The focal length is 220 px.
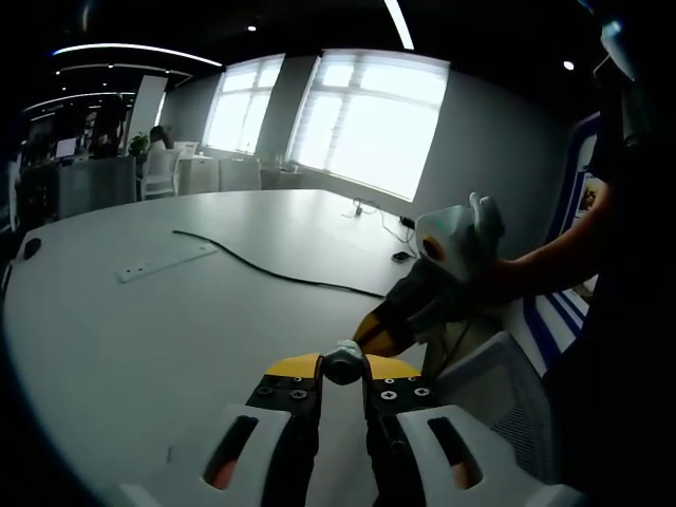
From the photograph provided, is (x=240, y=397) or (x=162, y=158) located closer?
(x=240, y=397)

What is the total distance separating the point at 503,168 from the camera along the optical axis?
1680 mm

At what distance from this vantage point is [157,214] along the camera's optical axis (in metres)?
0.629

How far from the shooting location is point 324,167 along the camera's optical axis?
2711 millimetres

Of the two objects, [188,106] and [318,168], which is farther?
[188,106]

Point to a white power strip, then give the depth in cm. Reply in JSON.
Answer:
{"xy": [164, 262], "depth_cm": 41.9}

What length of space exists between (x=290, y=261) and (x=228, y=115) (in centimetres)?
441.3

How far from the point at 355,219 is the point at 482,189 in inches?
58.00

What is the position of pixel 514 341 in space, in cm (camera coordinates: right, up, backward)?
(26.3, -13.0, -24.3)

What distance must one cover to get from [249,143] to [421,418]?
406.7 cm

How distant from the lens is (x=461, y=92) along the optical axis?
5.452 ft

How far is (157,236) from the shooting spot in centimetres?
50.6

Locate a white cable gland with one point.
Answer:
(342, 362)

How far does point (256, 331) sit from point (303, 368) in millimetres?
304

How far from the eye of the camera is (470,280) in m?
0.176

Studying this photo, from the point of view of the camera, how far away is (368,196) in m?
2.474

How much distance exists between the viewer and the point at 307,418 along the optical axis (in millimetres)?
58

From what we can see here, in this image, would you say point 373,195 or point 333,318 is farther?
point 373,195

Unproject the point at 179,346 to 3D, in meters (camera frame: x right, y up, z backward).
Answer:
(-0.252, -0.141, -0.258)
